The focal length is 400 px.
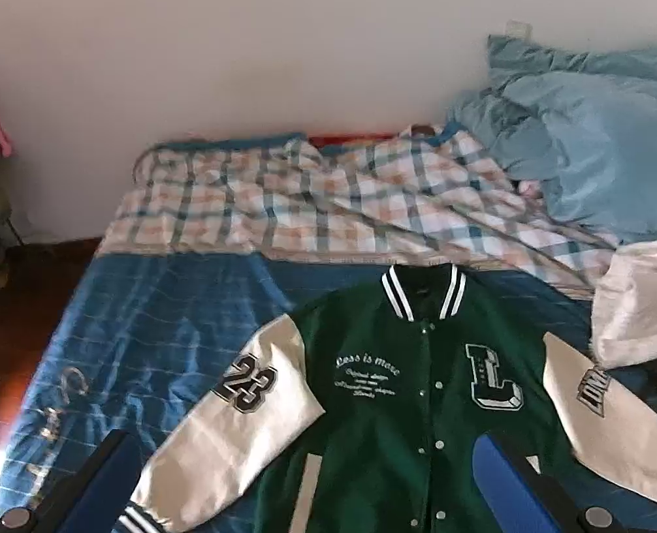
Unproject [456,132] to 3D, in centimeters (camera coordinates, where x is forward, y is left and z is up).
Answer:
(104.8, -36.4, 38.7)

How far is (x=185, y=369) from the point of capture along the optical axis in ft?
2.345

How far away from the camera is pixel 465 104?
3.530 feet

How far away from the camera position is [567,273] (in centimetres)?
82.2

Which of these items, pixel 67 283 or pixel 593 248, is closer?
pixel 593 248

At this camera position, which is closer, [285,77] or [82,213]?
[285,77]

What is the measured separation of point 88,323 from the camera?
77.4 centimetres

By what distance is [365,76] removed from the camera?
114.2cm

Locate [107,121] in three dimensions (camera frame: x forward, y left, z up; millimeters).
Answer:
(1220, 785, 555)

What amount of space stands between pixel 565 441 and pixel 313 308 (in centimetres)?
54.6

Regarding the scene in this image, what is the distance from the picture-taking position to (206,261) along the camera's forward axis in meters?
0.909

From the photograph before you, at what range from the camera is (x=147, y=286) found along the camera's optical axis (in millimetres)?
845

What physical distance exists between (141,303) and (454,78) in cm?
110.5

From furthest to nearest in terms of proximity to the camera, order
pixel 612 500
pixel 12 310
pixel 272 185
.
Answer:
1. pixel 12 310
2. pixel 272 185
3. pixel 612 500

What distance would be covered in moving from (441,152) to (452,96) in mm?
302

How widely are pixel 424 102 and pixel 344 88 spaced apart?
26.0 cm

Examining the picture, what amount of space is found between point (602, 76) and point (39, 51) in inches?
68.12

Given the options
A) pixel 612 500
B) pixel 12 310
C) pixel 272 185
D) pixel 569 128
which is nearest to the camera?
pixel 612 500

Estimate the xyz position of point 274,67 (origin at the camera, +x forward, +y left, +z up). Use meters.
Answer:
(1.122, 0.156, 0.626)

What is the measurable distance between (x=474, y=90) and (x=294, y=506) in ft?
4.032

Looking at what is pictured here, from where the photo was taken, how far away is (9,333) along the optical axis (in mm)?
1379

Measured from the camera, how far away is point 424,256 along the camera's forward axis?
88.5 centimetres
